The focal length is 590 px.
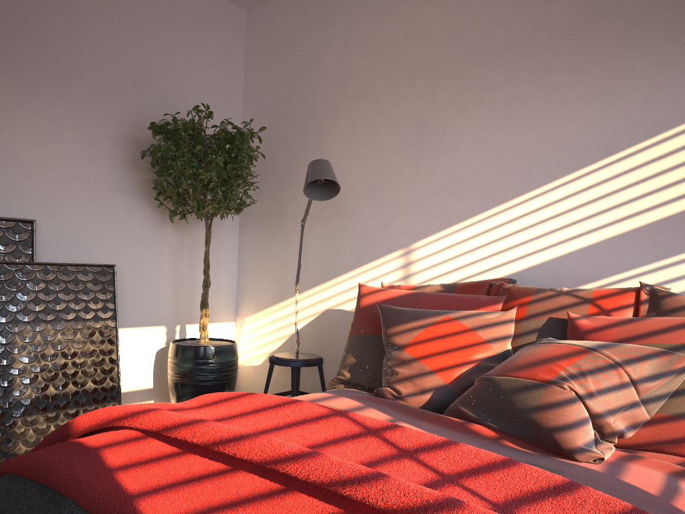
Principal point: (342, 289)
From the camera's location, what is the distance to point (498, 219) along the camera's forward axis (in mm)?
3093

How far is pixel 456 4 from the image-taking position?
3246 millimetres

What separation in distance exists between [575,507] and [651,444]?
0.82m

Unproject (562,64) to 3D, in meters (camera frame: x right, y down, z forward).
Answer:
(1.07, -1.09, 2.88)

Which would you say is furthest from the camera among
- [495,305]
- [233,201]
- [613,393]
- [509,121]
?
[233,201]

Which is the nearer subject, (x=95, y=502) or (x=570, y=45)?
(x=95, y=502)

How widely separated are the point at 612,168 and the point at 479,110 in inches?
30.6

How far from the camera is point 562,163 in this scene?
113 inches

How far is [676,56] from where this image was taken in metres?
2.57

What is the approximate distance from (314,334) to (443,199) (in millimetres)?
1260

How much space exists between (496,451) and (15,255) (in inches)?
105

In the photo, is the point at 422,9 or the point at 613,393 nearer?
the point at 613,393

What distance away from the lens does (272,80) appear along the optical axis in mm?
4174

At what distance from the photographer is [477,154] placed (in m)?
3.17

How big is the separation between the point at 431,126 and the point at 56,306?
90.3 inches

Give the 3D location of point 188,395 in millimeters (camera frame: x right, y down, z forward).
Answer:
(-928, 638, 3581)

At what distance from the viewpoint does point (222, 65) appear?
4.22 metres

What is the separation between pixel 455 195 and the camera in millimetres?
3254

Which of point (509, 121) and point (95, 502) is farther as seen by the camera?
point (509, 121)

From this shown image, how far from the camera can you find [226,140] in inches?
143

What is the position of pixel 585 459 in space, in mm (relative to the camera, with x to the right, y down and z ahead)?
(691, 483, 1684)

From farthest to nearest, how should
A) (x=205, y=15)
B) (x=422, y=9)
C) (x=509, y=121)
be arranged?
(x=205, y=15)
(x=422, y=9)
(x=509, y=121)

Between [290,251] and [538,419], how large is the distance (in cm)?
254
